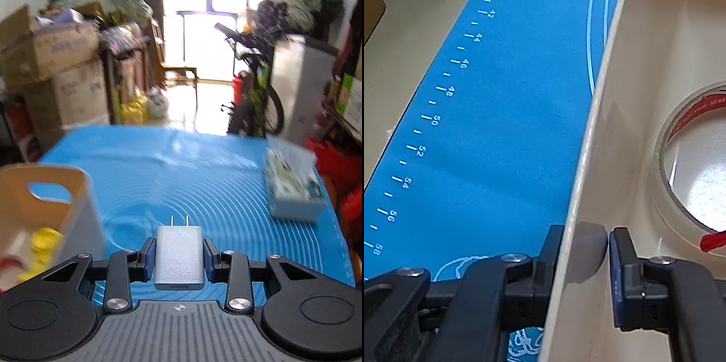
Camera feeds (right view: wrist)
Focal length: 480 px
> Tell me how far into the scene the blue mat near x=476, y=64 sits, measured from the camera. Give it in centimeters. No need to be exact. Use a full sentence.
From where the picture was taken, the blue mat near x=476, y=64 is about 27 cm away.
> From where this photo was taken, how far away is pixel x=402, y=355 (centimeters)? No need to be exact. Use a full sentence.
The range from the camera to pixel x=402, y=355 is 8 cm.
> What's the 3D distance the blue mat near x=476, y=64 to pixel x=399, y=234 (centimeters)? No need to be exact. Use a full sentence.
The actual distance between the blue mat near x=476, y=64 and pixel x=399, y=234 is close to 11 cm.
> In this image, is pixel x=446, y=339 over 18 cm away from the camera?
No.
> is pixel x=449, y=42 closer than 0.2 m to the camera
No.
